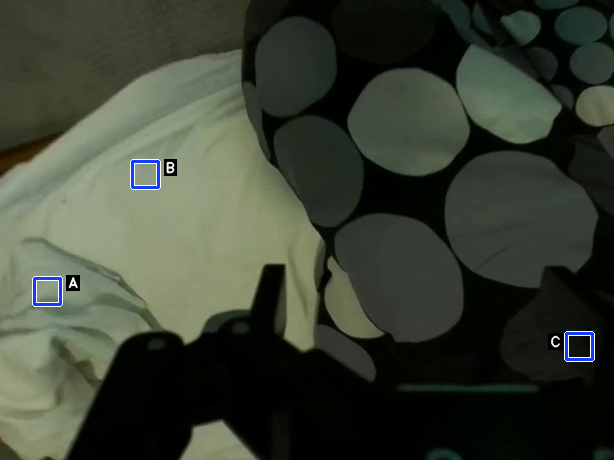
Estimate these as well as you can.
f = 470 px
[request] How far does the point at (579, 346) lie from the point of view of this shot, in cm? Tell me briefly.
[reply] 13.3 cm, roughly.
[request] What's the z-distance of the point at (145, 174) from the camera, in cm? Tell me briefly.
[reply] 52.5 cm, roughly.
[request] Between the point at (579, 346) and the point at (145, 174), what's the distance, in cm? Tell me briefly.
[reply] 47.9 cm or so.
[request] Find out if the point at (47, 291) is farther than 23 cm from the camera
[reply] Yep
